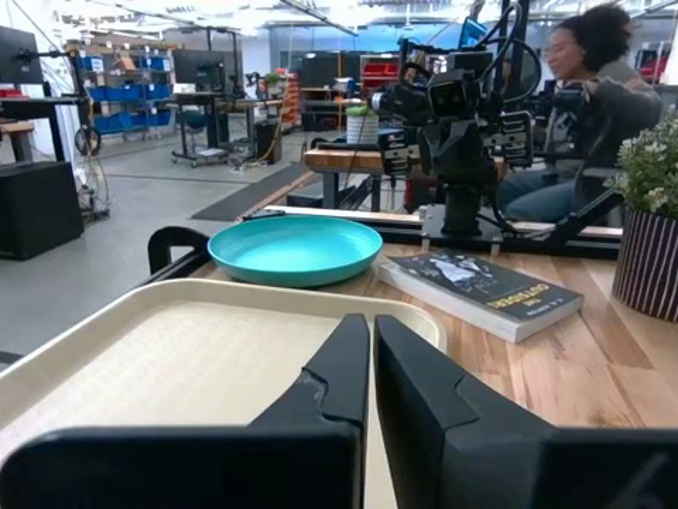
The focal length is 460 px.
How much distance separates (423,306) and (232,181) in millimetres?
4498

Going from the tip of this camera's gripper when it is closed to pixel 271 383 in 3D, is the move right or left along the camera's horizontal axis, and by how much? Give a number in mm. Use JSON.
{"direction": "left", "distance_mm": 70}

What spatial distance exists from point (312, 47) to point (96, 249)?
3.429 metres

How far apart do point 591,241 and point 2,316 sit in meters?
2.594

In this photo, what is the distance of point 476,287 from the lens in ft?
1.811

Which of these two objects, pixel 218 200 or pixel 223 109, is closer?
pixel 218 200

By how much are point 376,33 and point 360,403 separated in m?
5.574

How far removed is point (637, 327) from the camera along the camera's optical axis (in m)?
0.500

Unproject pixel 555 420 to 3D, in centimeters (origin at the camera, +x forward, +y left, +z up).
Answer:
(36.0, -17.2, -13.2)

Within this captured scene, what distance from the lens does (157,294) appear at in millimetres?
533

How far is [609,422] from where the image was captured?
1.175ft

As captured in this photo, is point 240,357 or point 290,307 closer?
point 240,357

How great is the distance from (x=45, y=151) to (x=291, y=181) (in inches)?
85.20

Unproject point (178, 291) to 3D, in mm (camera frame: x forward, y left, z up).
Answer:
(546, 192, -45)

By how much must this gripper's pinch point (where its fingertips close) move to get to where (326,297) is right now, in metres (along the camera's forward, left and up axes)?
(0.409, 0.024, -0.029)

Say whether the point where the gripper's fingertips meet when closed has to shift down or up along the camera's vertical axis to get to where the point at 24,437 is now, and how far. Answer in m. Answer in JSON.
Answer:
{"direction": "down", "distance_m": 0.117}

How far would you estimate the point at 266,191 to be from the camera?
14.454ft

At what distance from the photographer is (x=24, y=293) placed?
2.481 m

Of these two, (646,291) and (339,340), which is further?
(646,291)

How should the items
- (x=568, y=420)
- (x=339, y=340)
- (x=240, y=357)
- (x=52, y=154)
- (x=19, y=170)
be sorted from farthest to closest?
(x=52, y=154), (x=19, y=170), (x=240, y=357), (x=568, y=420), (x=339, y=340)

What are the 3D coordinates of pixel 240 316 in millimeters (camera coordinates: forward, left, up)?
(522, 112, -70)

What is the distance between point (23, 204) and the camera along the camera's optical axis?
2.835m

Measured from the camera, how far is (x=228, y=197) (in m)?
4.281

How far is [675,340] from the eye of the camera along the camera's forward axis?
18.66 inches

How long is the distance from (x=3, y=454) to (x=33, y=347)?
6.625ft

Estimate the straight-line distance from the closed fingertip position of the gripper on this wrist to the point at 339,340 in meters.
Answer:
0.023

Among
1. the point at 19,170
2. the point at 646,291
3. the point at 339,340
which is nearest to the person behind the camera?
the point at 339,340
